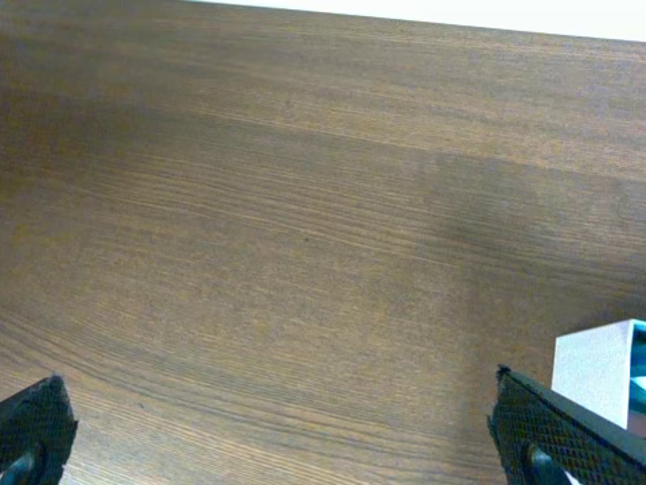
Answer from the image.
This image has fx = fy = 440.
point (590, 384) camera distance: 288 millimeters
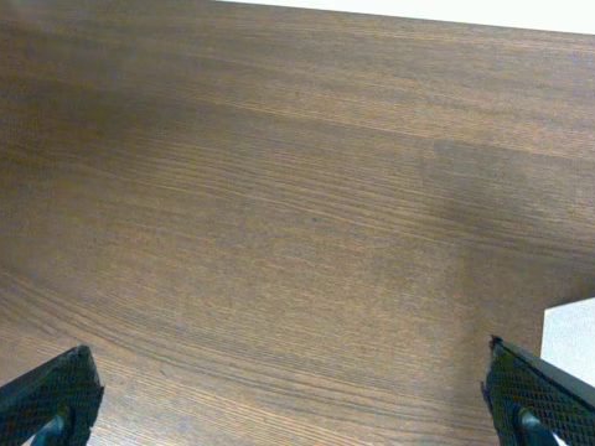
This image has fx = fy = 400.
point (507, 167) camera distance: 378 millimeters
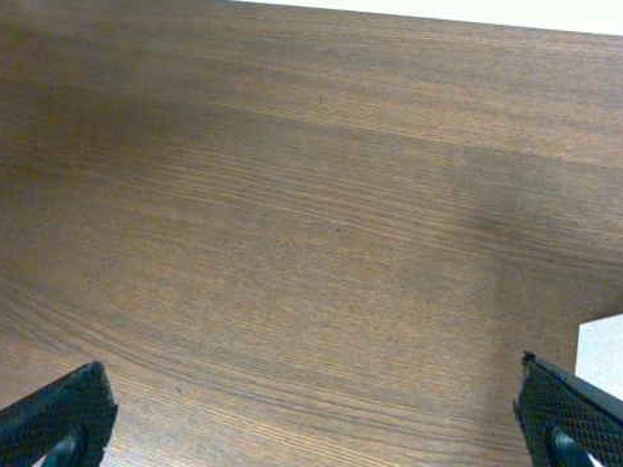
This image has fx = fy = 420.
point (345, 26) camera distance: 462 millimeters
